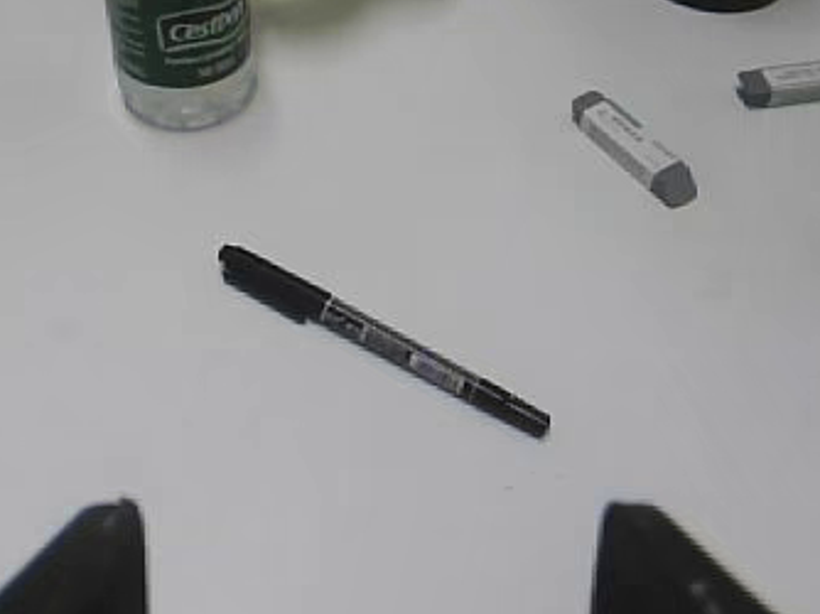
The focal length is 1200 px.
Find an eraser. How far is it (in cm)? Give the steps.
Location: (602, 119)
Opposite edges: (577, 97), (691, 198)
Size in the image = √((691 − 577)² + (198 − 97)²) = 152 px
Actual size ≈ 6.6 cm
Distance from the camera = focal length × actual size / size in the image = 1200 × 6.6 / 152 = 52.1 cm
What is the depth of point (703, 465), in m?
0.415
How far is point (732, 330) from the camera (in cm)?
45.3
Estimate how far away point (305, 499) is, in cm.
40.2
